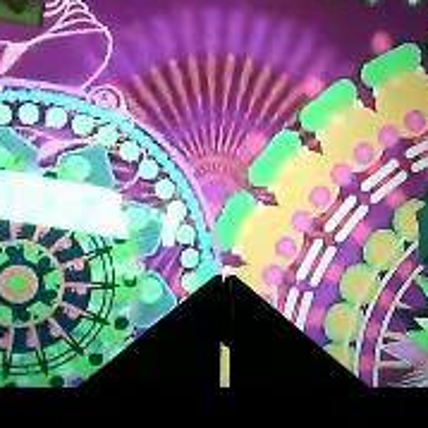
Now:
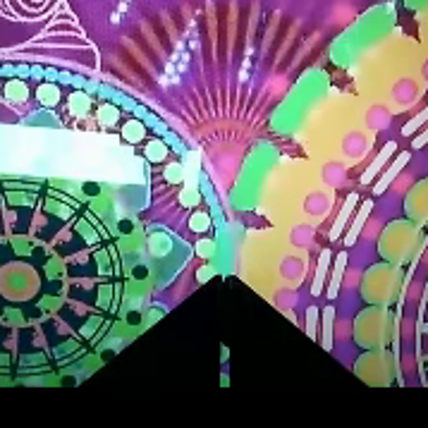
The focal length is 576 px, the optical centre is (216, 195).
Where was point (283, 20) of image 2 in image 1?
[279, 69]
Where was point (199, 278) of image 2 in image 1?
[189, 290]
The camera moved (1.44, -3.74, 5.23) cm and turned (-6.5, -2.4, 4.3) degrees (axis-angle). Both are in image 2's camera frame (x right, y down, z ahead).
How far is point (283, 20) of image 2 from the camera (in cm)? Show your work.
Match in image 1: (279, 69)
Lens distortion: small
With the camera's turn undone = (279, 69) rotated by (6.5, 2.4, -4.3) degrees = (293, -8)
Parallax in y = -8 - 20 = -28 px
Pixels from centre = -8 - 195 = -203 px
Depth = (focal length * move down - pixels from centre * move ahead) / parallax = (576 * (-3.74) - (-203) * 5.23) / (-28) = (-2154.24 - (-1061.69)) / (-28) = -1092.55 / (-28) = 39.0 cm
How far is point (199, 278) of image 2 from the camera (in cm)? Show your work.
Match in image 1: (189, 290)
Lens distortion: small
With the camera's turn undone = (189, 290) rotated by (6.5, 2.4, -4.3) degrees = (218, 225)
Parallax in y = 225 - 278 = -53 px
Pixels from centre = 225 - 195 = 30 px
Depth = (focal length * move down - pixels from centre * move ahead) / parallax = (576 * (-3.74) - 30 * 5.23) / (-53) = (-2154.24 - 156.9) / (-53) = -2311.14 / (-53) = 43.6 cm
